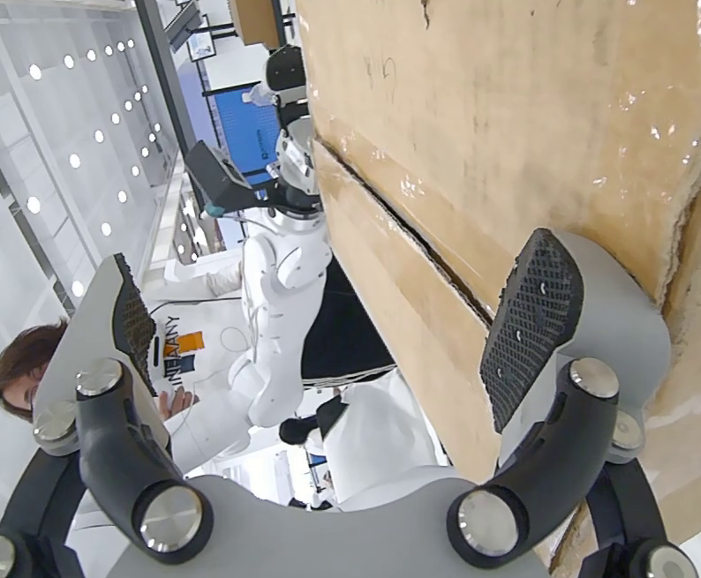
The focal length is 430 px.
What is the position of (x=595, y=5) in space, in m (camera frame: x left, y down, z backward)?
(-0.043, -0.050, -0.066)

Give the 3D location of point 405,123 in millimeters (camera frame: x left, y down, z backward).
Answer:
(-19, -61, -151)

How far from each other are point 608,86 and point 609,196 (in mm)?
21

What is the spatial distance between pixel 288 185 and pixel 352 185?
0.223 meters

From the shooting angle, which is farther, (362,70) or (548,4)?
(362,70)

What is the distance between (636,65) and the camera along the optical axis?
6.4cm

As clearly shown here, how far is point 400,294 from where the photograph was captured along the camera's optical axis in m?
0.214

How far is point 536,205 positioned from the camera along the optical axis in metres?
0.103

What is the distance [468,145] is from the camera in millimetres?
120

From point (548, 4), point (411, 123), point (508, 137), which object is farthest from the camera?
point (411, 123)

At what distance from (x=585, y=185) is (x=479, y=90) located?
4.0cm

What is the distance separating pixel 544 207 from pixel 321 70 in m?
0.173

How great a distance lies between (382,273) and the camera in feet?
0.755

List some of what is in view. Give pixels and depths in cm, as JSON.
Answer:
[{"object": "box", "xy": [534, 71], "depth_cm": 8.5}]

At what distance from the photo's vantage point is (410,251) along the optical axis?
0.185 metres

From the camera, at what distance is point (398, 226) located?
188 mm

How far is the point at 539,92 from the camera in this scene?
0.086 m

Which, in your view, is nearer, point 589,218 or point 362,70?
point 589,218
